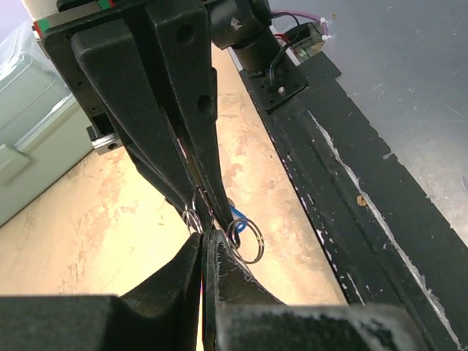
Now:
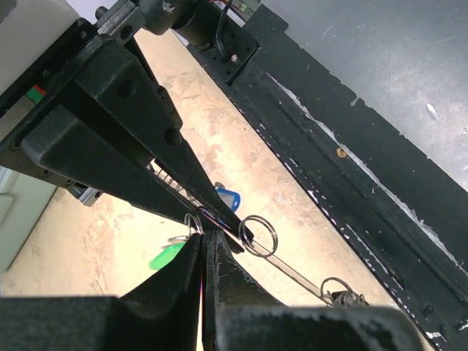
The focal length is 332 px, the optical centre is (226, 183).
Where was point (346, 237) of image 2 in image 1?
[344, 287]
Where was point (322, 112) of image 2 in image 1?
[352, 158]
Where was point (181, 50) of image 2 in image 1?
[233, 73]
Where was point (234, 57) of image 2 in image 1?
[281, 89]
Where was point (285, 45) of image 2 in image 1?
[333, 90]
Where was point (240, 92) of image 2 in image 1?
[277, 122]
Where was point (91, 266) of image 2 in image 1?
[76, 249]
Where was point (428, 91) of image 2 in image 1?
[465, 163]
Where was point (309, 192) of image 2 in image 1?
[318, 231]
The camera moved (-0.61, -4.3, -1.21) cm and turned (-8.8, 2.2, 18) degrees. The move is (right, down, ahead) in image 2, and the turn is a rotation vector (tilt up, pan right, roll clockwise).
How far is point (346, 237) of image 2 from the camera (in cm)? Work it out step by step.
In image 1: (344, 287)
Lens distortion: small
Corrected for the turn = (344, 287) rotated by (8.8, -2.2, -18) degrees = (345, 196)
Shift in y = 196 - 237 = -41 px
Pixels from centre = 196 - 183 = 13 px
Depth = (focal length * move down - pixels from centre * move ahead) / shift = (332 * (-4.3) - 13 * (-1.21)) / (-41) = (-1427.6 - (-15.73)) / (-41) = -1411.87 / (-41) = 34.4 cm
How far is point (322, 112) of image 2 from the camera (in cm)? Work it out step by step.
In image 1: (352, 158)
Lens distortion: small
Corrected for the turn = (352, 158) rotated by (8.8, -2.2, -18) degrees = (319, 70)
Shift in y = 70 - 112 = -42 px
Pixels from centre = 70 - 183 = -113 px
Depth = (focal length * move down - pixels from centre * move ahead) / shift = (332 * (-4.3) - (-113) * (-1.21)) / (-42) = (-1427.6 - 136.73) / (-42) = -1564.33 / (-42) = 37.2 cm
